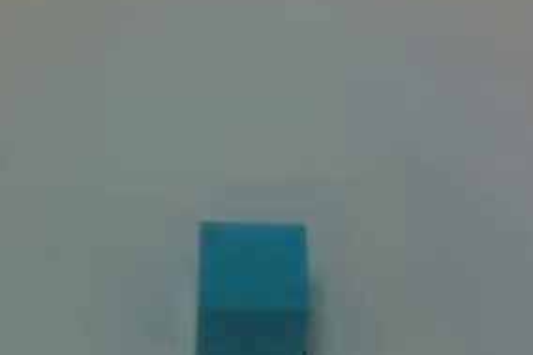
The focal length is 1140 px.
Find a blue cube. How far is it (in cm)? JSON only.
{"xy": [254, 284], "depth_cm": 41.0}
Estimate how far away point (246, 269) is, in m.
0.41
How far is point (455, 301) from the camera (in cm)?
45.7
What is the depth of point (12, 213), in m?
0.48
